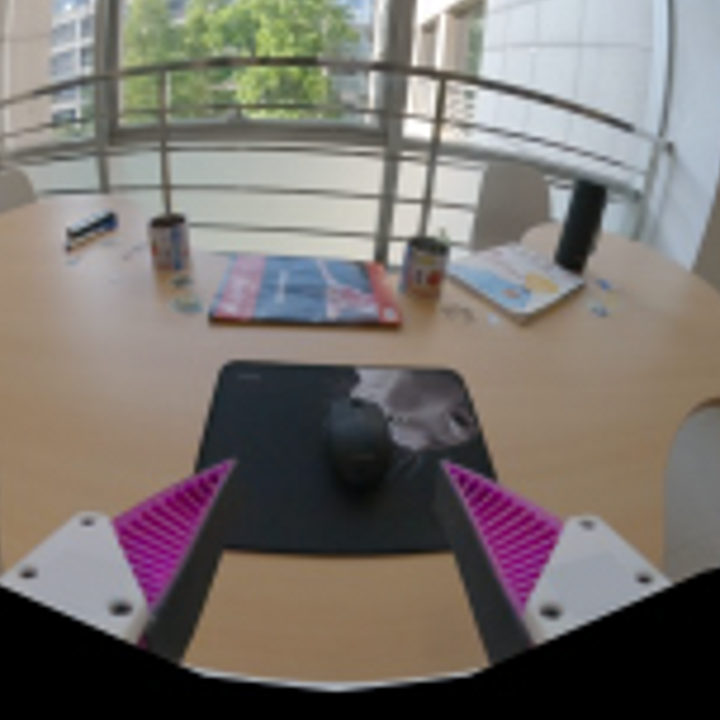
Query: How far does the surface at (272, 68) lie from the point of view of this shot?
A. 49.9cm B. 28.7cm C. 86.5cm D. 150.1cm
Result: D.
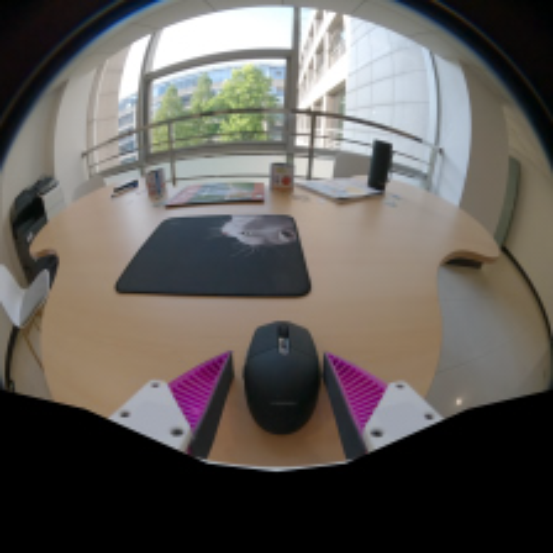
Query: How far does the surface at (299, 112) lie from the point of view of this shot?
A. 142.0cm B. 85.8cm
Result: A.
